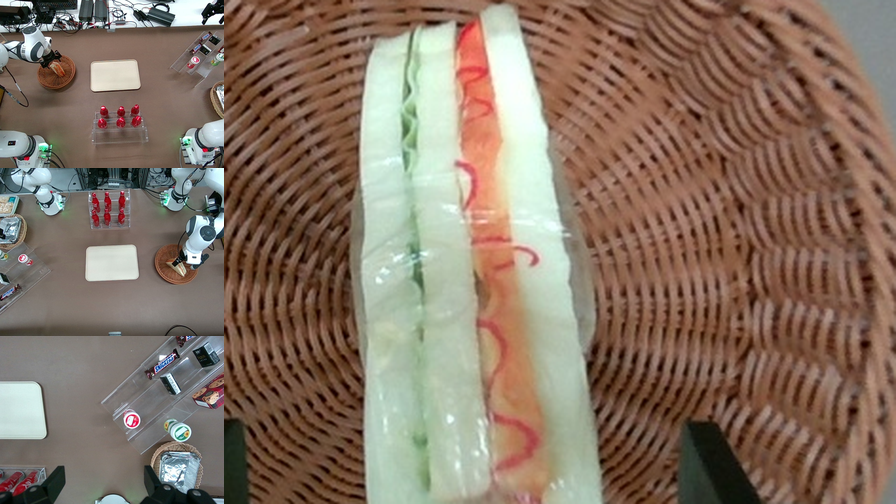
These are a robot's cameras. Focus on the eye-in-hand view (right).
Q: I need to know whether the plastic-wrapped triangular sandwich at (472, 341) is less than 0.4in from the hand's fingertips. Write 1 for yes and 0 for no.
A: 0
